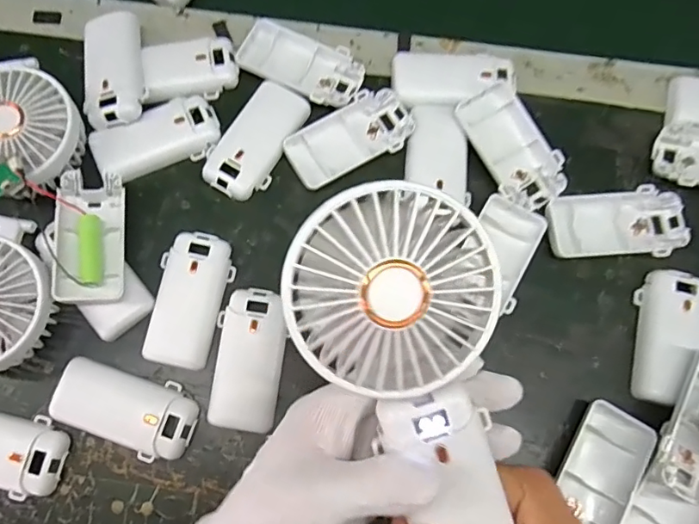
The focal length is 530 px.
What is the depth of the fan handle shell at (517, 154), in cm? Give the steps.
Opposite edges: (480, 93), (549, 202)
Physical size ≈ 9.4 cm
Apparent size = √((549 - 480)² + (202 - 93)²) = 129 px
Depth = focal length · physical size / apparent size = 530 · 9.4 / 129 = 38.6 cm
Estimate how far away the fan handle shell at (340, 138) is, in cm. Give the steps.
Opposite edges: (295, 173), (405, 107)
Physical size ≈ 9.5 cm
Apparent size = √((405 - 295)² + (173 - 107)²) = 128 px
Depth = focal length · physical size / apparent size = 530 · 9.5 / 128 = 39.3 cm
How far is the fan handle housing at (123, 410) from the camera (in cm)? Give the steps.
Opposite edges: (59, 380), (191, 439)
Physical size ≈ 9.6 cm
Apparent size = √((191 - 59)² + (439 - 380)²) = 145 px
Depth = focal length · physical size / apparent size = 530 · 9.6 / 145 = 35.1 cm
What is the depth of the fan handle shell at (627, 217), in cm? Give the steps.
Opposite edges: (547, 230), (690, 229)
Physical size ≈ 10.2 cm
Apparent size = √((690 - 547)² + (230 - 229)²) = 143 px
Depth = focal length · physical size / apparent size = 530 · 10.2 / 143 = 37.8 cm
